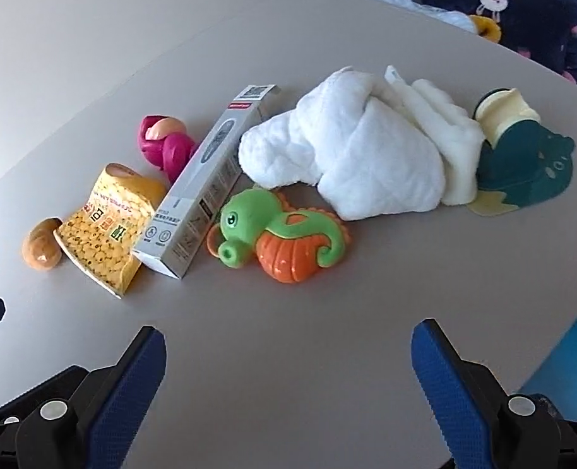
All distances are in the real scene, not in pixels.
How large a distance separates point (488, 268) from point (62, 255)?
307mm

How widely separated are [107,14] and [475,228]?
1.440 feet

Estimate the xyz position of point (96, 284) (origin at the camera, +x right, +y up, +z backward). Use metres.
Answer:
(-0.137, -0.036, -0.253)

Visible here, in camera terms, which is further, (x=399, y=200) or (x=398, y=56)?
(x=398, y=56)

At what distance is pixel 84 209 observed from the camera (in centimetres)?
28.2

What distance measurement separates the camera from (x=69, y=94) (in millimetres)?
399

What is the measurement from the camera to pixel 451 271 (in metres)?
0.196

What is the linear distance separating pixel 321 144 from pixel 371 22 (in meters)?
0.252

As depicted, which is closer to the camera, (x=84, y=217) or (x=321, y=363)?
(x=321, y=363)

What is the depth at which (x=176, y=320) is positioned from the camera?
22.1 cm

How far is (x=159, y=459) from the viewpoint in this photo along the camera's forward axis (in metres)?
0.175

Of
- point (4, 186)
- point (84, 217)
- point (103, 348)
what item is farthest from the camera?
point (4, 186)

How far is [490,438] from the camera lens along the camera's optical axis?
0.063m

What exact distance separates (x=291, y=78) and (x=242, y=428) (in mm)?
285

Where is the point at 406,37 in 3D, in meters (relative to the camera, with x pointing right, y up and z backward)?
(0.115, 0.191, -0.330)

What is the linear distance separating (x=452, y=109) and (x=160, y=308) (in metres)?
0.209

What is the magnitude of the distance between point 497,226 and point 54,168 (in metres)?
0.412

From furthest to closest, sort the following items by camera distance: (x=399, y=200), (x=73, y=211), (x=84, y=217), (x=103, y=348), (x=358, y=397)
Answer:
1. (x=73, y=211)
2. (x=84, y=217)
3. (x=103, y=348)
4. (x=399, y=200)
5. (x=358, y=397)

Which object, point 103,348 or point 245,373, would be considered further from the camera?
point 103,348

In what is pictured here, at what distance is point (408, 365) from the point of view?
0.175m

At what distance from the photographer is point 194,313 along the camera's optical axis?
0.221m

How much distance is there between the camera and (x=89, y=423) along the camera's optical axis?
2.63 inches

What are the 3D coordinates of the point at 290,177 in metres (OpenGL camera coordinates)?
(0.001, 0.033, -0.224)
